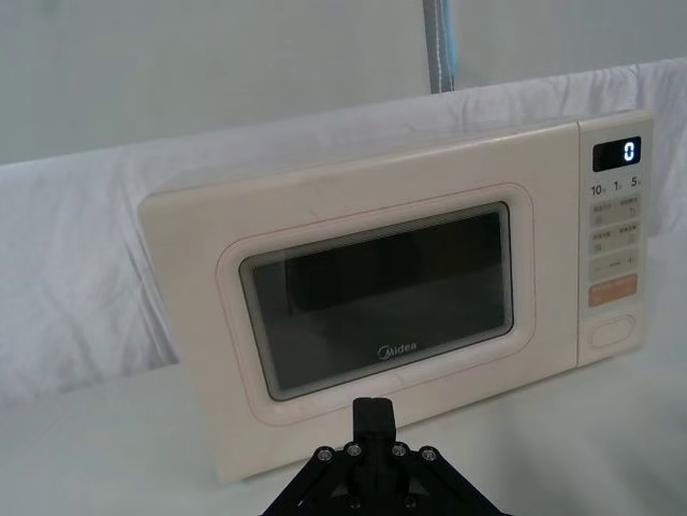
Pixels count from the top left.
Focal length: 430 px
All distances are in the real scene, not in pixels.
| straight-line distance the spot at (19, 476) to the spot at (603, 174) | 63.8cm |
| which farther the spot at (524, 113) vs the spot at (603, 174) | the spot at (524, 113) |
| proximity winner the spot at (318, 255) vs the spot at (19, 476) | the spot at (318, 255) |
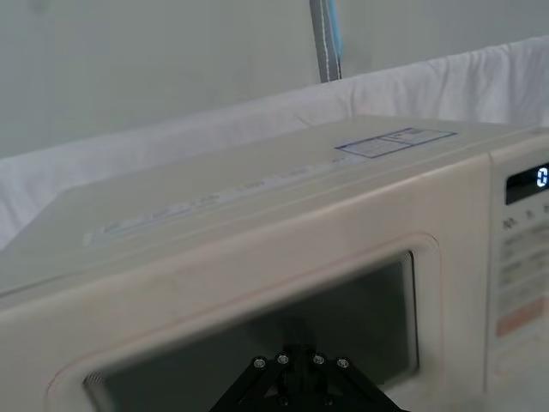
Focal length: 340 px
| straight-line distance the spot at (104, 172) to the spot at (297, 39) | 52.5cm |
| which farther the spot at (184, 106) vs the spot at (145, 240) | the spot at (184, 106) |
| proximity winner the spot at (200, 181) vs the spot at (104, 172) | the spot at (200, 181) |
